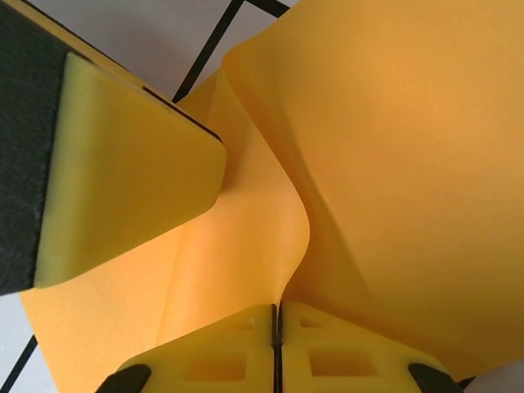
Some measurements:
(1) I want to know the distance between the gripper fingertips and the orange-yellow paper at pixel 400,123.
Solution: I'd put it at 0.055 meters.
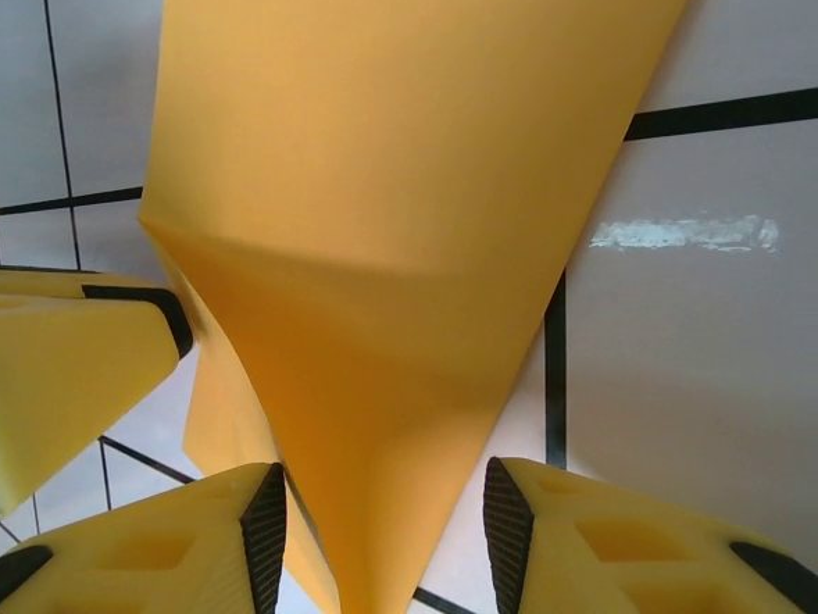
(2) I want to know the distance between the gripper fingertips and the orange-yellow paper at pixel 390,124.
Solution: I'd put it at 0.068 meters.
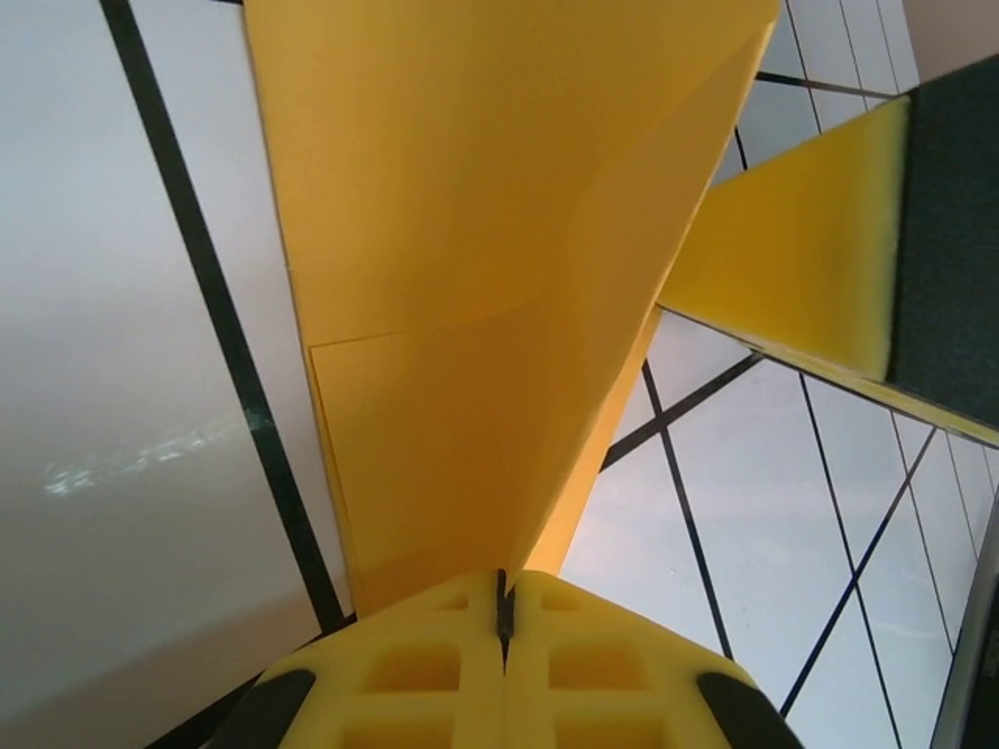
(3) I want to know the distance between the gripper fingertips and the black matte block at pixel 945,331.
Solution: I'd put it at 0.070 meters.
